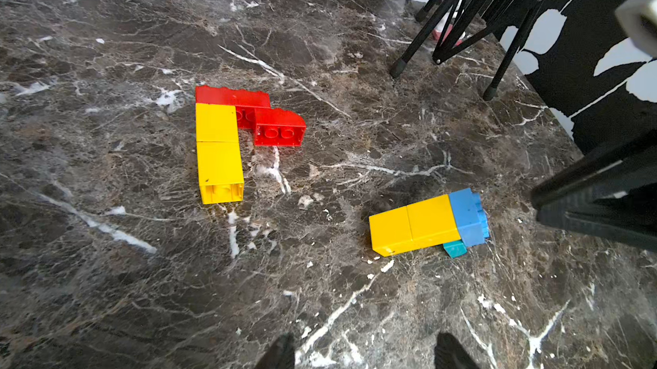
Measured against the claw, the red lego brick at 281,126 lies left.
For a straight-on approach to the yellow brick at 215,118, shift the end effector thirteen centimetres left and four centimetres up.
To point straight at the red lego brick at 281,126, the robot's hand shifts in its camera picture up.
